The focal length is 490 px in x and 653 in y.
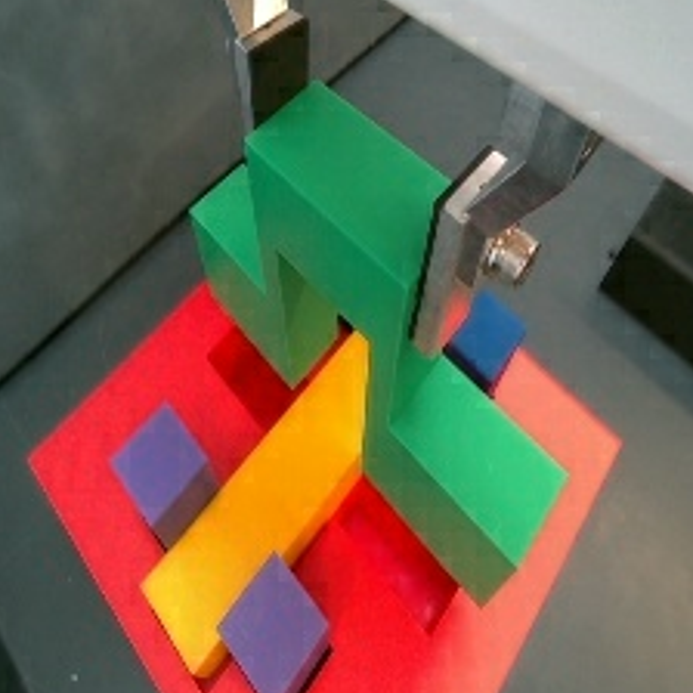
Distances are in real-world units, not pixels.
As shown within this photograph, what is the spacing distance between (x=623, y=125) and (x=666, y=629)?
30.5 cm

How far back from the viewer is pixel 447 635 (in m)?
0.23

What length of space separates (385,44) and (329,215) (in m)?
0.41

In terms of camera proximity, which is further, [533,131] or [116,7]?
[116,7]

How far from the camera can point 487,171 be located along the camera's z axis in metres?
0.11

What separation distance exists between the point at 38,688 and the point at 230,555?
0.14 m

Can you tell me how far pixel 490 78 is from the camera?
47.7 centimetres

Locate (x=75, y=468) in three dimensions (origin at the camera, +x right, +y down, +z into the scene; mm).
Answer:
(-144, 49, 249)

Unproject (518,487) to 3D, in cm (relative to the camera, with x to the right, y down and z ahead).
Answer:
(5.7, 3.5, 16.5)

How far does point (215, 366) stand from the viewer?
0.29 meters

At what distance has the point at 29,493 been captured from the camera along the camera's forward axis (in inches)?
11.66

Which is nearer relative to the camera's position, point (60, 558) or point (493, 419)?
point (493, 419)

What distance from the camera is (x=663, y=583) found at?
0.30 meters

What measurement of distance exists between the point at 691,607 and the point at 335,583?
0.705ft

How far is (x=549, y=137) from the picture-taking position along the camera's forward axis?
9.4 cm

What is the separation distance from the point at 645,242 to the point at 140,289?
36.1 centimetres

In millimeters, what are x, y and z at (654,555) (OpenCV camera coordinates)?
(186, 95, 303)

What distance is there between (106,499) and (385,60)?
0.40 metres

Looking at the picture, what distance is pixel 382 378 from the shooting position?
0.16 m

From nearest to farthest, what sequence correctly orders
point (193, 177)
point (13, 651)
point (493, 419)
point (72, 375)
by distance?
point (493, 419), point (13, 651), point (72, 375), point (193, 177)

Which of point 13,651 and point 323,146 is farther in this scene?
point 13,651

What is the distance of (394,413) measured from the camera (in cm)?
17.0

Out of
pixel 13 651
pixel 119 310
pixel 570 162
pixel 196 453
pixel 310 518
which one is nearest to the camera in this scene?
pixel 570 162
